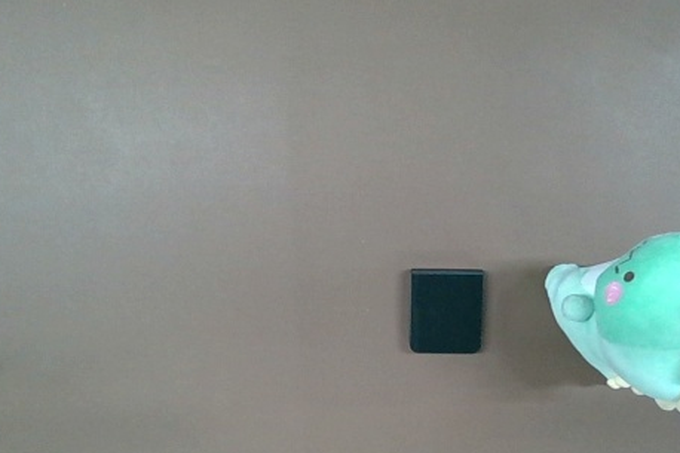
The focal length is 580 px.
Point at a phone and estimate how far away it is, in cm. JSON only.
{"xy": [447, 312], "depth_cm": 57.3}
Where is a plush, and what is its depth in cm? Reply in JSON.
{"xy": [656, 312], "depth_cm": 40.0}
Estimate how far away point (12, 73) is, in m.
0.568
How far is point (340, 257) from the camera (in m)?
0.580
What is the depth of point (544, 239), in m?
0.567
